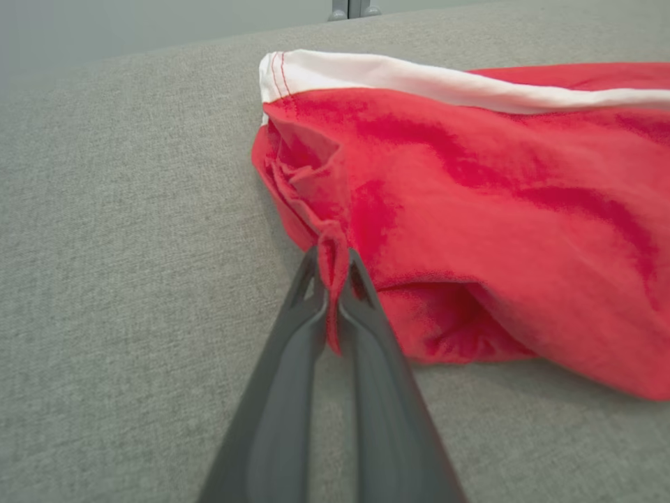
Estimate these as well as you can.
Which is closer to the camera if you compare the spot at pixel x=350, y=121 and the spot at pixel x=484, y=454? spot at pixel x=484, y=454
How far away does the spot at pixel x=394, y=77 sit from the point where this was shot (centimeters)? 17.4
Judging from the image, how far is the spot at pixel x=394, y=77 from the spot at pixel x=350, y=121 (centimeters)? 3.8
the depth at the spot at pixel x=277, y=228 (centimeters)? 14.9
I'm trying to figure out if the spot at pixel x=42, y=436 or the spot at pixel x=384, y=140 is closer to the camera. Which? spot at pixel x=42, y=436
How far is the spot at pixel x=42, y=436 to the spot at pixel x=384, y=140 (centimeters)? 16.8
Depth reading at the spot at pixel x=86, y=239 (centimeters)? 14.5
